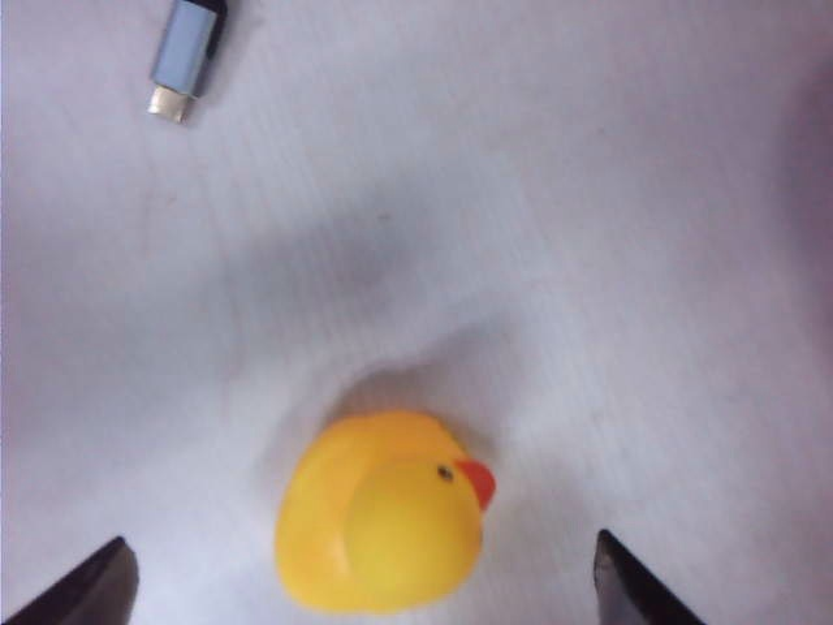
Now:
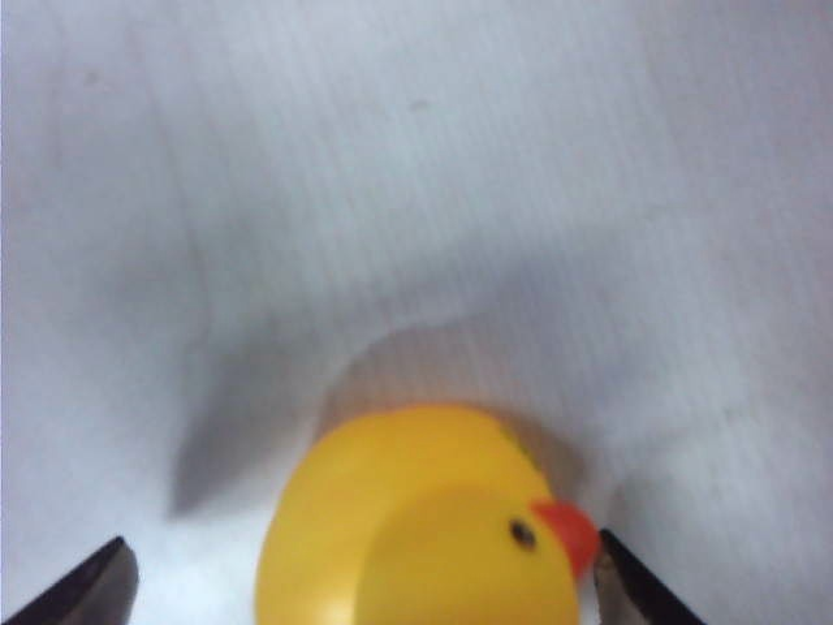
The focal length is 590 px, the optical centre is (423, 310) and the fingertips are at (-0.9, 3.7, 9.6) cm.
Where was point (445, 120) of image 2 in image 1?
[401, 226]
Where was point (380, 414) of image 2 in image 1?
[360, 417]
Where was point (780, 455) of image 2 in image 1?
[632, 444]
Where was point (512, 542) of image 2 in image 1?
[438, 477]
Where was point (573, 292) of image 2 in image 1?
[487, 336]
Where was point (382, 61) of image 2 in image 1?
[360, 190]
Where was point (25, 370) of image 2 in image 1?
[101, 390]
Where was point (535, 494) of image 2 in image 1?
[456, 456]
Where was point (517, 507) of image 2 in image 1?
[443, 460]
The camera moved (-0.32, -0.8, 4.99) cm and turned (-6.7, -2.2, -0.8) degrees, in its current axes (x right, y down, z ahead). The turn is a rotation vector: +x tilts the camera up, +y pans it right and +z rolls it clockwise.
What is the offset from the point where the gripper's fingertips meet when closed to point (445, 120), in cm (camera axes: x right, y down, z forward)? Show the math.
In image 1: (401, 226)
Lens distortion: small
Without the rotation = (401, 226) rotated by (6.7, 2.2, 0.8) degrees = (425, 154)
Shift in y = 154 − 120 = 34 px
Pixels from centre = 154 − 310 = -156 px
Depth = (focal length × move down − pixels from centre × move ahead) ÷ shift = (590 × (-0.8) − (-156) × 4.99) ÷ 34 = (-472 − (-778.44)) ÷ 34 = 306.44 ÷ 34 = 9.0 cm
Right of the camera = (x − centre x) × depth ÷ focal length = (445 − 423) × 9.0 ÷ 590 = 0.3 cm
Down from the camera = (y − centre y) × depth ÷ focal length = (120 − 310) × 9.0 ÷ 590 = -2.9 cm
Offset = (right, down, depth) − fingertips = (0.3, -2.9, 9.0) − (-0.9, 3.7, 9.6) = (1.2, -6.6, -0.6) cm
Between the fingers? no
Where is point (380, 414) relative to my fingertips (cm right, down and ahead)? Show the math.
In image 1: (360, 417)
Lens distortion: small
Without the rotation = (360, 417) rotated by (6.7, 2.2, 0.8) degrees = (383, 346)
Shift in y = 346 − 414 = -68 px
Pixels from centre = 346 − 310 = 36 px
Depth = (focal length × move down − pixels from centre × move ahead) ÷ shift = (590 × (-0.8) − 36 × 4.99) ÷ (-68) = (-472 − 179.64) ÷ (-68) = -651.64 ÷ (-68) = 9.6 cm
Right of the camera = (x − centre x) × depth ÷ focal length = (380 − 423) × 9.6 ÷ 590 = -0.7 cm
Down from the camera = (y − centre y) × depth ÷ focal length = (414 − 310) × 9.6 ÷ 590 = 1.7 cm
Offset = (right, down, depth) − fingertips = (-0.7, 1.7, 9.6) − (-0.9, 3.7, 9.6) = (0.2, -2.0, 0.0) cm
Between the fingers? maybe
